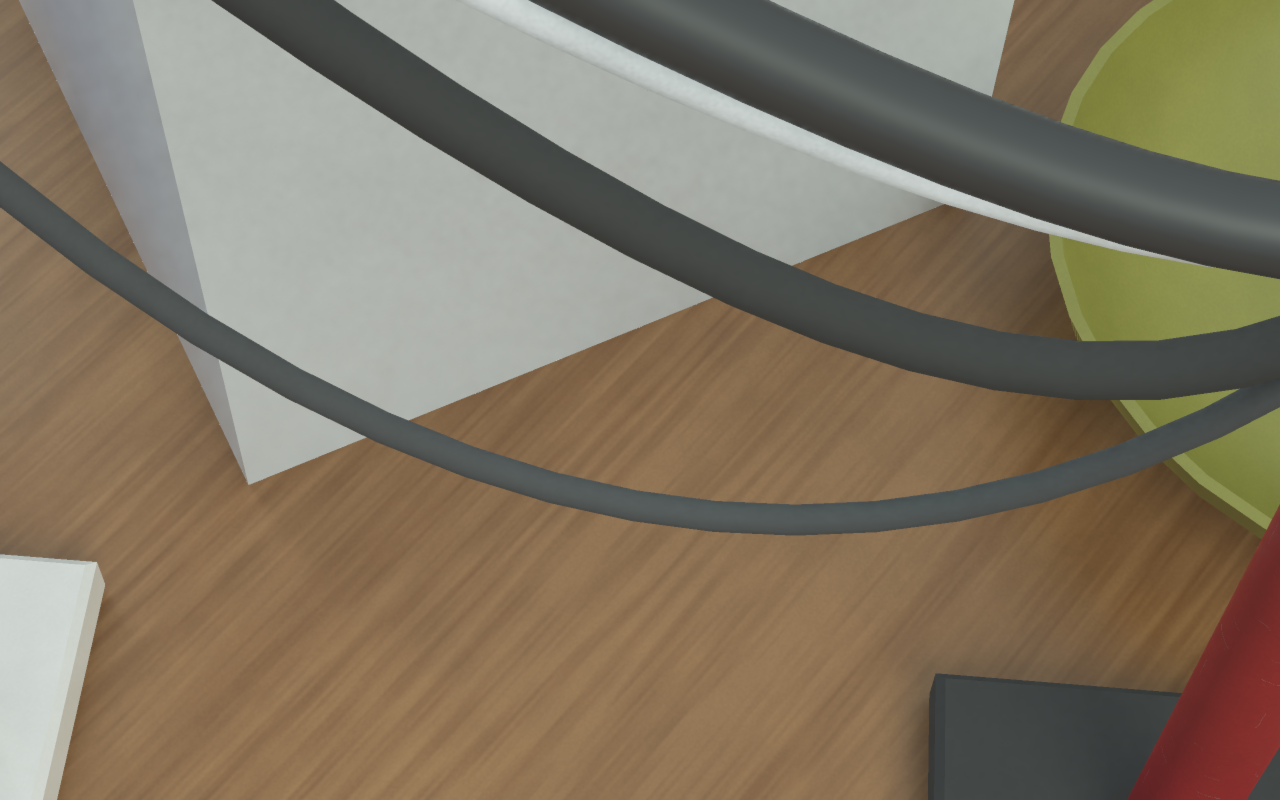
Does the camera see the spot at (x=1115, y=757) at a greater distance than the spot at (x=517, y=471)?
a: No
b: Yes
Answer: b: Yes
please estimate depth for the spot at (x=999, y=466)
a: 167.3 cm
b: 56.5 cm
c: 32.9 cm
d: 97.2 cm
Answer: b: 56.5 cm
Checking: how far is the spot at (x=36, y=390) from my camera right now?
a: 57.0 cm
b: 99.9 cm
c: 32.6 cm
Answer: a: 57.0 cm
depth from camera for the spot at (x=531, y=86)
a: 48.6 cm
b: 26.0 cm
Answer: a: 48.6 cm
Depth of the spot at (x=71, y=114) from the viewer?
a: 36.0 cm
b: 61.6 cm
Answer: b: 61.6 cm
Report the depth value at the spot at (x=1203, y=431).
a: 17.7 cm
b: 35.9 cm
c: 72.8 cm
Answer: b: 35.9 cm
